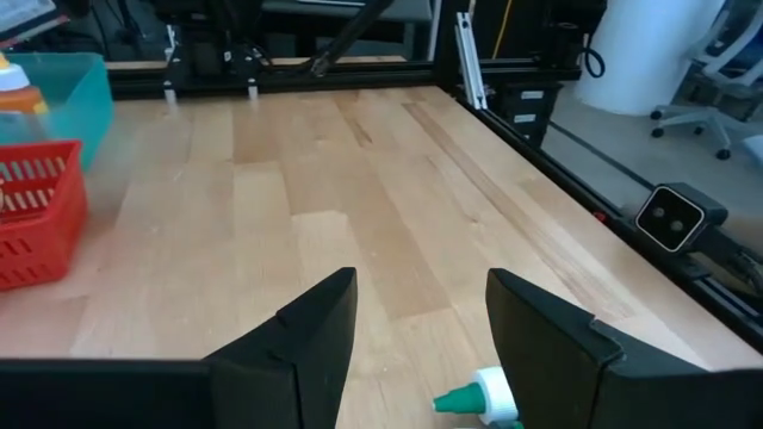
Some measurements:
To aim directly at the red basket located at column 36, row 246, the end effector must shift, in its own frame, down.
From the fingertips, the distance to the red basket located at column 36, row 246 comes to 0.26 metres.
